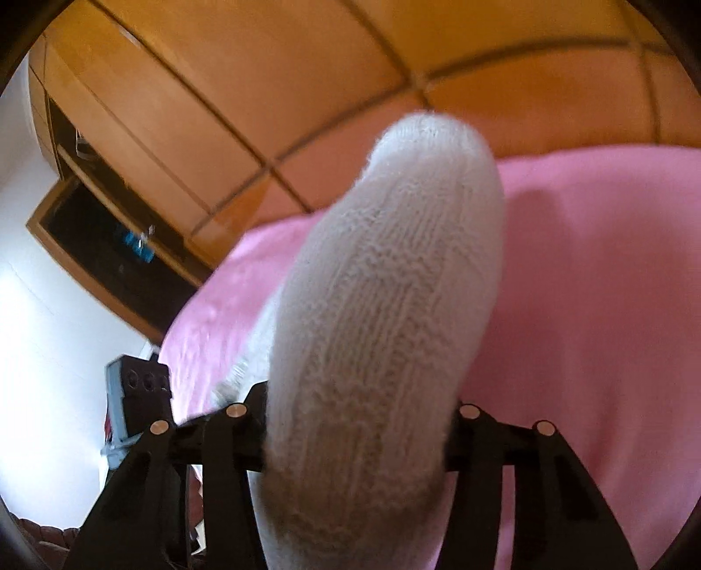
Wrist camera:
<question>Let me know the depth of pixel (343, 451). In centimetres, please. Reply in plain English.</question>
<answer>Pixel (343, 451) has a depth from the camera of 6.3 cm.</answer>
<question>Estimate how far from the lens pixel (318, 165) is. In centimetres, please. Reply in plain English.</question>
<answer>The distance between the camera and pixel (318, 165) comes out to 49.8 cm.</answer>
<question>Report the depth value at pixel (256, 204). In centimetres, please. Reply in plain English.</question>
<answer>Relative to the camera, pixel (256, 204) sits at a depth of 65.0 cm.</answer>
<question>What is the distance between the camera and pixel (260, 143), in centimetres? Reply in plain English.</question>
<answer>The depth at pixel (260, 143) is 48.2 cm.</answer>
<question>Along the viewing direction, how far away is pixel (296, 241), in centimetres? Reply in plain English.</question>
<answer>The distance between the lens and pixel (296, 241) is 61.7 cm.</answer>
<question>Say the depth of pixel (354, 157). In centimetres, please. Reply in plain English.</question>
<answer>The z-distance from the camera to pixel (354, 157) is 45.8 cm.</answer>
<question>Say how far pixel (260, 143) is from pixel (292, 451). In centimetres, please. Reply in plain English.</question>
<answer>The straight-line distance between pixel (260, 143) and pixel (292, 451) is 57.0 cm.</answer>
